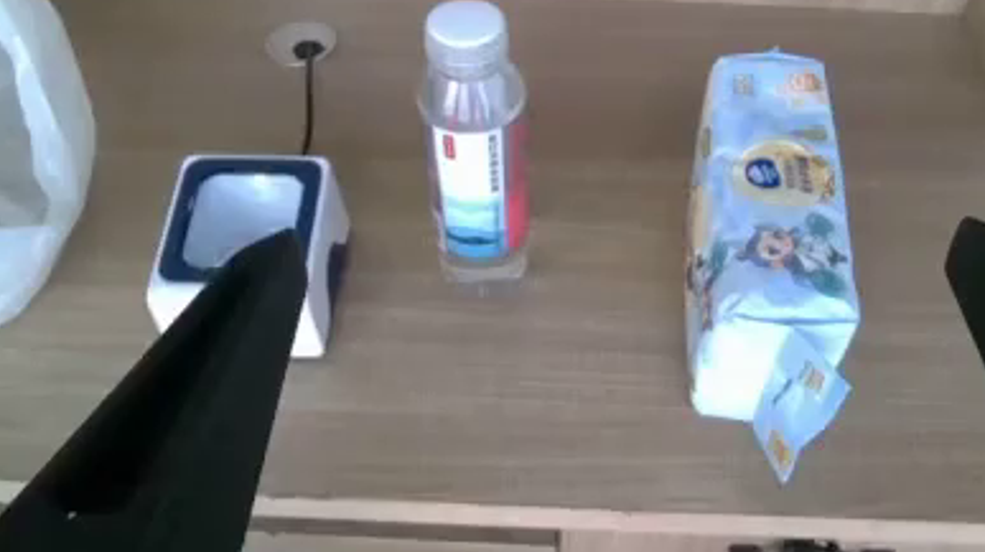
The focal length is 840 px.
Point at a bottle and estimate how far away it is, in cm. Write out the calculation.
Pixel: (467, 143)
Opposite edges: (429, 141), (526, 138)
Size in pixels = sqrt((526 - 429)^2 + (141 - 138)^2) = 97 px
True size: about 5.2 cm
Depth = focal length * true size / size in pixels = 840 * 5.2 / 97 = 45.0 cm
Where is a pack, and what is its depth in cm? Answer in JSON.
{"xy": [769, 222], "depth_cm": 48.3}
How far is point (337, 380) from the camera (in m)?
0.524
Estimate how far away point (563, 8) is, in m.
0.762
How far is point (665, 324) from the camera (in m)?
0.569
